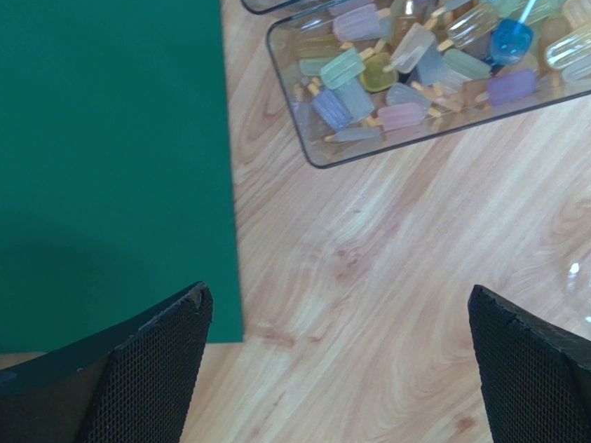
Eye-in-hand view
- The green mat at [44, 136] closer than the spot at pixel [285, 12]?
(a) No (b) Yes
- a
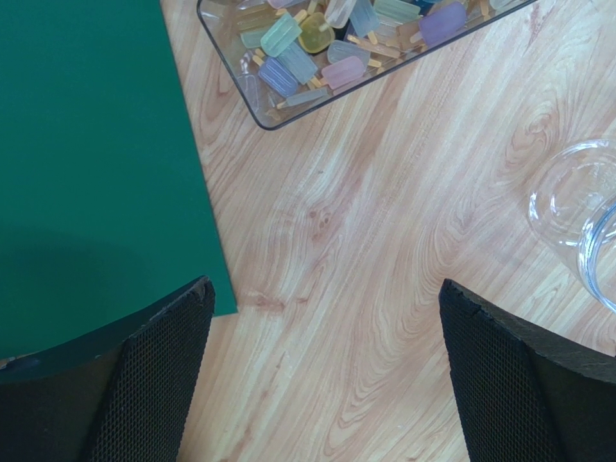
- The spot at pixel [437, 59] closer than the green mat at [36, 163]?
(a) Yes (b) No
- a
